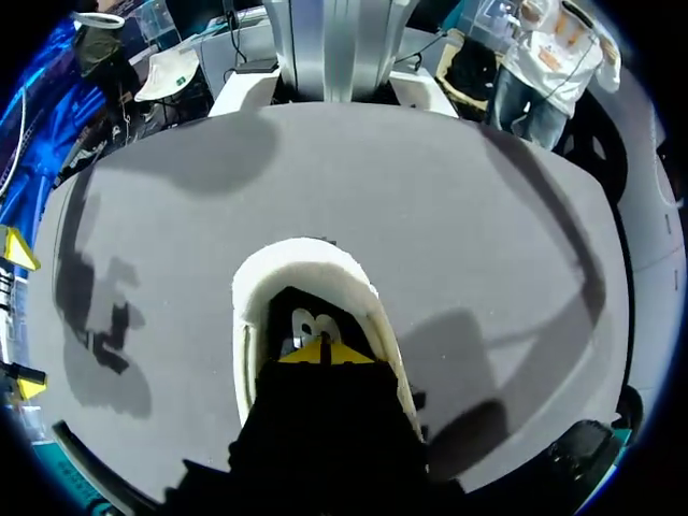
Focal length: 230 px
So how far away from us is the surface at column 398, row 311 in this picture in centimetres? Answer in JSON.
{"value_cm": 17.9}
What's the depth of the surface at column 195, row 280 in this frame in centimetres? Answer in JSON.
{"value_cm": 17.9}
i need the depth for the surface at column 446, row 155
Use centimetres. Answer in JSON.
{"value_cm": 23.4}
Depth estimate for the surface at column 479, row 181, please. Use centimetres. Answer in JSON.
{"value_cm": 22.6}
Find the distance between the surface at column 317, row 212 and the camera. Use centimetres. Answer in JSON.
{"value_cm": 20.3}
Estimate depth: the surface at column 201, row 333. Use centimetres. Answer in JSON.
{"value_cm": 16.6}
